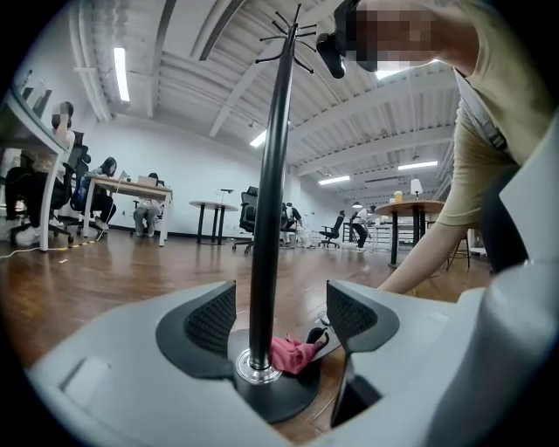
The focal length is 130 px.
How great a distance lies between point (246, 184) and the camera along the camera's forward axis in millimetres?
3585

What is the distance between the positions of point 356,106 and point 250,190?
8.086 ft

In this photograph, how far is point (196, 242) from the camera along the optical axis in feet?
6.932

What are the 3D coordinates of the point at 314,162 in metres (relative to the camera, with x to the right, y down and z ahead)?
(1.155, -1.923, 4.158)

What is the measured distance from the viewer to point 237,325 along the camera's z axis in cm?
37.4

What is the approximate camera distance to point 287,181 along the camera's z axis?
4.627 metres

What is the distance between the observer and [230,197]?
3.287 metres

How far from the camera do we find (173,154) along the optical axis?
7.535 feet

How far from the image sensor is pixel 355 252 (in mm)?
2571

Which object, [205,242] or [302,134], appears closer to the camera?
[205,242]

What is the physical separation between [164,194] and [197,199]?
59.73 inches

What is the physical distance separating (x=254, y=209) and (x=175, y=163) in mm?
2186

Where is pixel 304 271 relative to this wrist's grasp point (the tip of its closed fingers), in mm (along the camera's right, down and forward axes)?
(200, 402, 982)

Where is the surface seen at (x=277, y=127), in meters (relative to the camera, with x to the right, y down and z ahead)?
(-0.006, -0.183, 0.228)

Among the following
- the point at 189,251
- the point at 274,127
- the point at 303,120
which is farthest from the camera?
the point at 303,120

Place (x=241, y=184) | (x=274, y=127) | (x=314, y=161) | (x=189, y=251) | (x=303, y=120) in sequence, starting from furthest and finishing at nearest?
(x=314, y=161), (x=241, y=184), (x=303, y=120), (x=189, y=251), (x=274, y=127)

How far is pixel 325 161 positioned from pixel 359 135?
4.314ft

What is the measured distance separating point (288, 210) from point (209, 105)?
2948 millimetres

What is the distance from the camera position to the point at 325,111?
2164 mm

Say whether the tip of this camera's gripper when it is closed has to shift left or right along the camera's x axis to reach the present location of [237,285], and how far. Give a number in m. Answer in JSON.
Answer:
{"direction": "left", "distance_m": 0.265}

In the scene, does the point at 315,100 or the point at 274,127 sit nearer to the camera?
the point at 274,127

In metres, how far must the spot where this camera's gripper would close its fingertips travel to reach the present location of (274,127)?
0.266

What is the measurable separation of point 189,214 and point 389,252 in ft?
15.474

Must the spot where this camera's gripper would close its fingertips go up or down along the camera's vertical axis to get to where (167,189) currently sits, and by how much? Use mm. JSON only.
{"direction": "up", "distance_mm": 435}

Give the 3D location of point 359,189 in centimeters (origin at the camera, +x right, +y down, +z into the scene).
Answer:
(378.0, -143.7, 569.1)

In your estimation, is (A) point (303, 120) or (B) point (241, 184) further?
(B) point (241, 184)

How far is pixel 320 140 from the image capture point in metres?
3.154
